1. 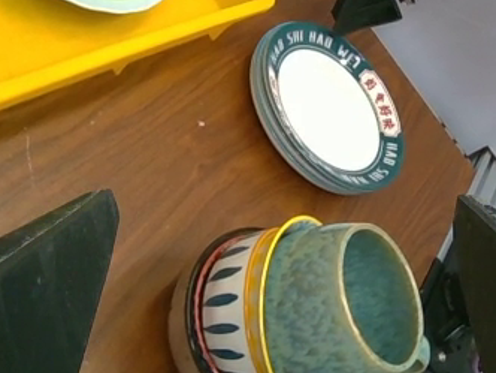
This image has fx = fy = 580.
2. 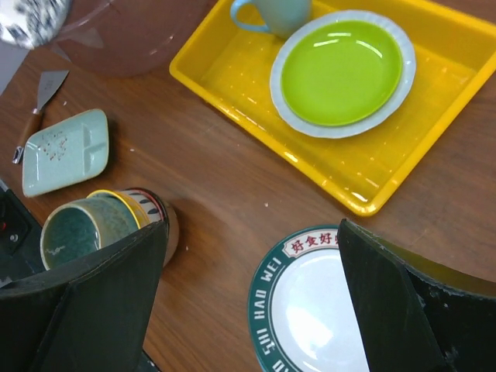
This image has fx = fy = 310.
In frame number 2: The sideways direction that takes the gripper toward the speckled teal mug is left.
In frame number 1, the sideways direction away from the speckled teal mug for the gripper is left.
